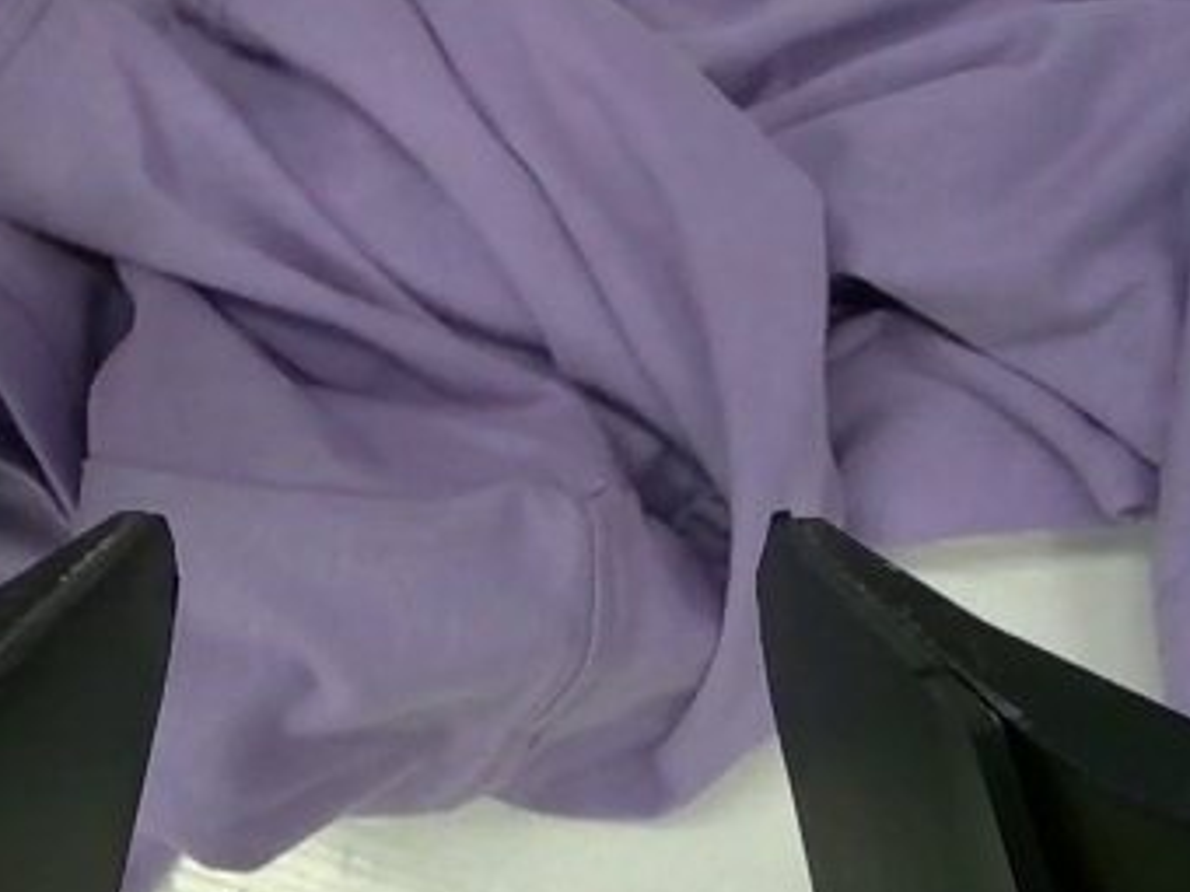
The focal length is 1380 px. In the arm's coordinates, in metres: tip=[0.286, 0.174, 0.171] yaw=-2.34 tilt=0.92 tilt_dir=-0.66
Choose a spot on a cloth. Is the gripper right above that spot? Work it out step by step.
Cloth: pixel (1097, 183)
Spot straight below the gripper: (548, 495)
Offset right in the picture ≈ 0.108 m
Offset up in the picture ≈ 0.062 m
Picture right, in the arm's axes = (cos(yaw), sin(yaw)) = (cos(-2.34), sin(-2.34)) = (-0.696, -0.718)
Picture up, in the arm's axes = (-sin(yaw), cos(yaw)) = (0.718, -0.696)
Move = offset right × picture right + offset up × picture up = 0.108 × (-0.696, -0.718) + 0.062 × (0.718, -0.696) = (-0.031, -0.121) m
Goal = tip + move = (0.286, 0.174) + (-0.031, -0.121) = (0.255, 0.053) m
Distance to move = √((-0.031)² + (-0.121)²) = 0.125 m
Lined up (within 0.02 m)? 0.125 ≥ 0.02, so no
